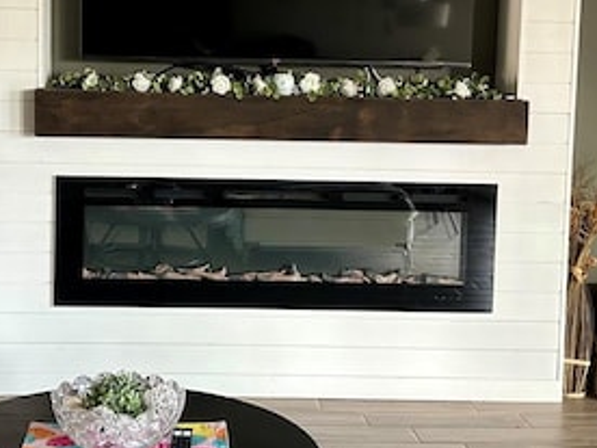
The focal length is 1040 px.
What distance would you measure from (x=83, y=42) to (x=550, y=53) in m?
1.80

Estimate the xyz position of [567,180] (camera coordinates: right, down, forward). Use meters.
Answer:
(1.03, -0.17, 4.08)

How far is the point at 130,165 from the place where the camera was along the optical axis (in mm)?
3870

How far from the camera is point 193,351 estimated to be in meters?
4.02

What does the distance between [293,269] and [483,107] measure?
96 centimetres

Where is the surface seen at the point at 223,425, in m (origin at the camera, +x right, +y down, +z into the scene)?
(-0.18, 0.47, 2.52)

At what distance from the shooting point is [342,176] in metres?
3.97

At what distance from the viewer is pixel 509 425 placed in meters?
3.94

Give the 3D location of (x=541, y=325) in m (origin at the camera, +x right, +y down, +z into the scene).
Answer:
(0.93, 0.38, 4.15)

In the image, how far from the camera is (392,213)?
13.4 ft

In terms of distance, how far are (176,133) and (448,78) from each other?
1079 mm

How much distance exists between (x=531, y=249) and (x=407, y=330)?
22.2 inches

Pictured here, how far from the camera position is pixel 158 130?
3.82m

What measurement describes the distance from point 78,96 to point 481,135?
1.51 meters

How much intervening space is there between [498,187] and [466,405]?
84 centimetres

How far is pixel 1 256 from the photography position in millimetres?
3883

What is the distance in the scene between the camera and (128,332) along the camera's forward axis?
13.1ft

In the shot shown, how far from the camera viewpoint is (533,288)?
13.5ft
